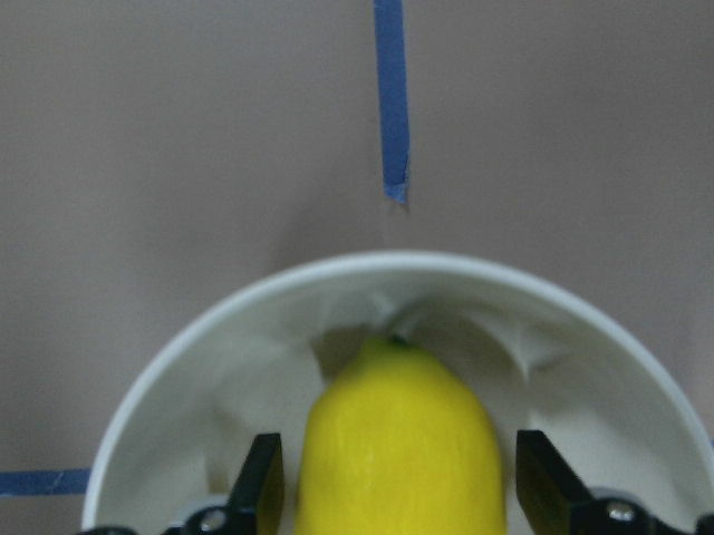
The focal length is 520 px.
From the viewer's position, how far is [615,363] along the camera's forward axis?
168mm

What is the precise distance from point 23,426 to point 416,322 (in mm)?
157

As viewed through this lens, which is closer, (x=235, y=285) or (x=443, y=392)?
(x=443, y=392)

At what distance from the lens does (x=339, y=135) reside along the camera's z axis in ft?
0.603

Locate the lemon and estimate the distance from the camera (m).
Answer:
(396, 436), 0.133 m

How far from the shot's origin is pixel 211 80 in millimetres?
185

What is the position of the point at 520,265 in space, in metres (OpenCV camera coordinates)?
(0.057, -0.001, 0.183)

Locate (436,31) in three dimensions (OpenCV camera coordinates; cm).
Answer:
(2.7, -8.1, 17.9)

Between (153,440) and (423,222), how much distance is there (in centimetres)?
11.0

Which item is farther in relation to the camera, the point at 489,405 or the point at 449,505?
the point at 489,405

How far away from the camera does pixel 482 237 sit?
0.183 m

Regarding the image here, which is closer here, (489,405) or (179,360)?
(179,360)

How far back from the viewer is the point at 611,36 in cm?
17.5

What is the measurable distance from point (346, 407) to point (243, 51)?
5.03 inches

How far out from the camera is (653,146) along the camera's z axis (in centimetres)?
17.7

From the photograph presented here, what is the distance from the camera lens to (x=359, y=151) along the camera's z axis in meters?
0.184

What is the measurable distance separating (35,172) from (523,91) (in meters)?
0.179

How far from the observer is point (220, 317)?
130 millimetres
